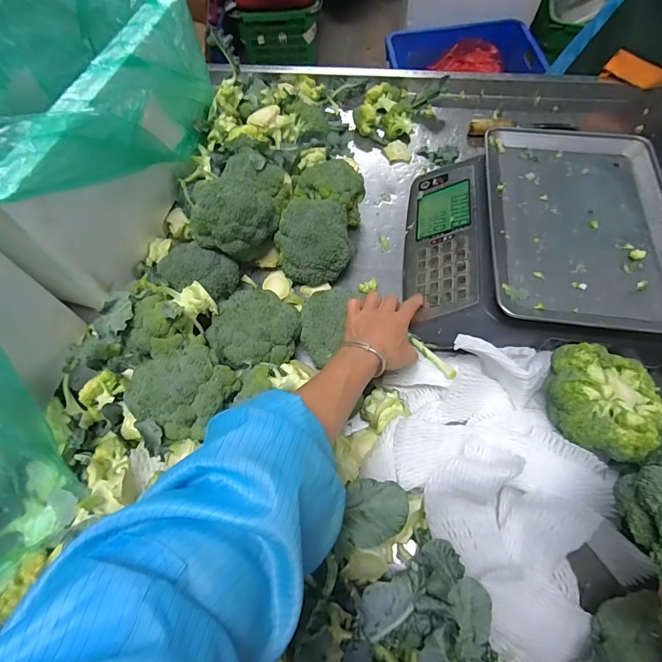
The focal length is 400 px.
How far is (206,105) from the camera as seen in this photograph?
0.67m

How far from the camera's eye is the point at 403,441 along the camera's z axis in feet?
1.51

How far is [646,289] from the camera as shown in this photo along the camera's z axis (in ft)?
1.66

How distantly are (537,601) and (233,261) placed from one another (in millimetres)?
550

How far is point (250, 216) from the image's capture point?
53.6 centimetres

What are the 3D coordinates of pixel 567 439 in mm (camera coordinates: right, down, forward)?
(268, 122, 469)

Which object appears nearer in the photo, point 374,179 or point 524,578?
point 524,578

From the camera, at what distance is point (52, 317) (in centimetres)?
52.2

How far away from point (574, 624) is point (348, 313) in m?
0.40

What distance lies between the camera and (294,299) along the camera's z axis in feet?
2.00

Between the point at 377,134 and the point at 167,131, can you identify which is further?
the point at 377,134

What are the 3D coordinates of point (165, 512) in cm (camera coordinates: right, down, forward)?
(-9.3, 10.1, 22.7)

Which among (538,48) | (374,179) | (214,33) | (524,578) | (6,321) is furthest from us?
(538,48)

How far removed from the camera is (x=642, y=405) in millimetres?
480

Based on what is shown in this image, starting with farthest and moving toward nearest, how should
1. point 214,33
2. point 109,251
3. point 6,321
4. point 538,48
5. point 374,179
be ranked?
point 538,48
point 374,179
point 214,33
point 109,251
point 6,321

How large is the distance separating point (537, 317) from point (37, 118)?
0.60 metres

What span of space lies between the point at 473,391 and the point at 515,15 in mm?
1830

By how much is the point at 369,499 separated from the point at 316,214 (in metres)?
0.37

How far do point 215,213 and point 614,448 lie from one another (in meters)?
0.54

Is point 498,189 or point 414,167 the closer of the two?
point 498,189

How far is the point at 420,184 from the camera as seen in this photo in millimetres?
677

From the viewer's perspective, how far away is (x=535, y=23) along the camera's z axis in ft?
5.46

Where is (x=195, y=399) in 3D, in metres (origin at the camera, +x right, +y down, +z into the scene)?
(-0.143, 0.072, 0.425)
